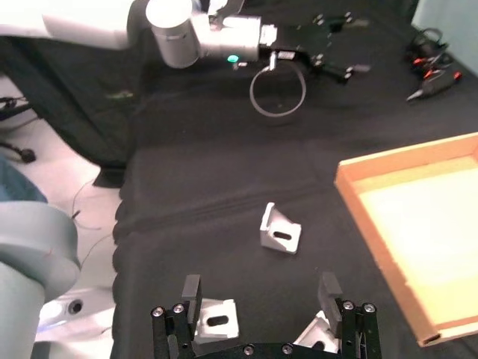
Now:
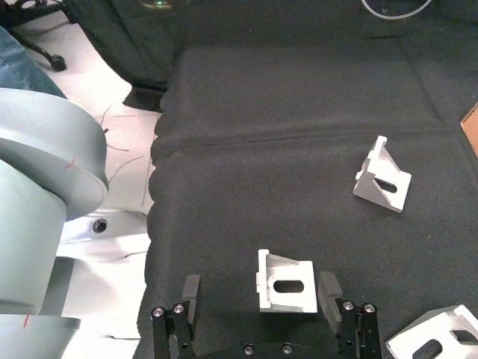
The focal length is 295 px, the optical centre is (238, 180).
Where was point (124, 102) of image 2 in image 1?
[94, 184]
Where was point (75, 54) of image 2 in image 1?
[45, 146]
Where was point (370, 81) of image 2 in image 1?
[272, 158]
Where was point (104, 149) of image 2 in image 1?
[76, 236]
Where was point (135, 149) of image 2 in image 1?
[107, 226]
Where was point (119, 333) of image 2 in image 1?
out of view
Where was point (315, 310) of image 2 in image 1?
[236, 335]
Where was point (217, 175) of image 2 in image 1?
[163, 245]
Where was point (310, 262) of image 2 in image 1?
[232, 300]
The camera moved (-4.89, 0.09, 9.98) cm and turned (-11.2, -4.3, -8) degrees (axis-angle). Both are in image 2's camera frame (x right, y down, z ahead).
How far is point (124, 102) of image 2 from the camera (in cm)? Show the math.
In image 1: (94, 184)
Lens distortion: small
With the camera's turn undone = (94, 184) rotated by (11.2, 4.3, 8) degrees = (122, 108)
Disparity in y = 108 - 102 = 6 px, too small to triangulate
Depth ≈ 127.0 cm
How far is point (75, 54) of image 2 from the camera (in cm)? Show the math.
In image 1: (45, 146)
Lens distortion: small
With the camera's turn undone = (45, 146) rotated by (11.2, 4.3, 8) degrees = (77, 63)
Disparity in y = 63 - 54 = 9 px, too small to triangulate
Depth ≈ 144.4 cm
